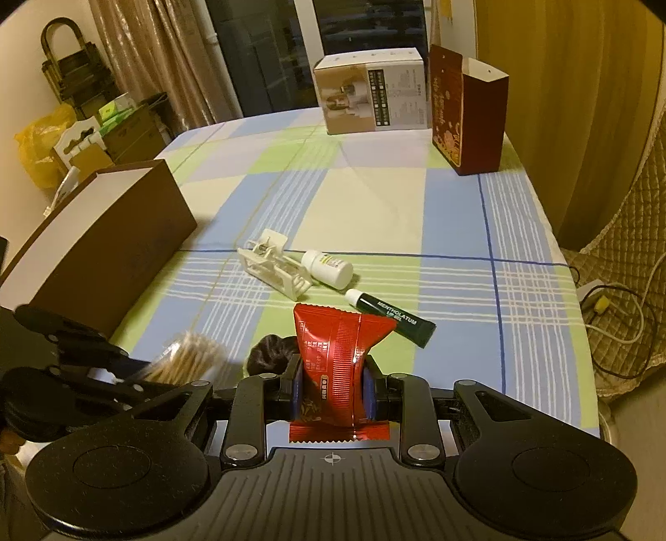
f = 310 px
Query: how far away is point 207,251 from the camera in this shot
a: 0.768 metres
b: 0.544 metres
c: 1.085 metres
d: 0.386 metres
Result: d
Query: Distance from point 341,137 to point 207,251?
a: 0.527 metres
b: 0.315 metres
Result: b
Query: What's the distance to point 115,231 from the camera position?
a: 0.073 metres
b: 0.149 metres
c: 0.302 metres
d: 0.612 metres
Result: c
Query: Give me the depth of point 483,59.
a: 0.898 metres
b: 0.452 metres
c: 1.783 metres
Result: b
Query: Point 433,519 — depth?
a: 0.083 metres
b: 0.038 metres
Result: b
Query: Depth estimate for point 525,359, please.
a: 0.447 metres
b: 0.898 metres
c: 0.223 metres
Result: c
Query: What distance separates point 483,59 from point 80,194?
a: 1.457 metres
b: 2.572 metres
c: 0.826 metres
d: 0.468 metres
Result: c
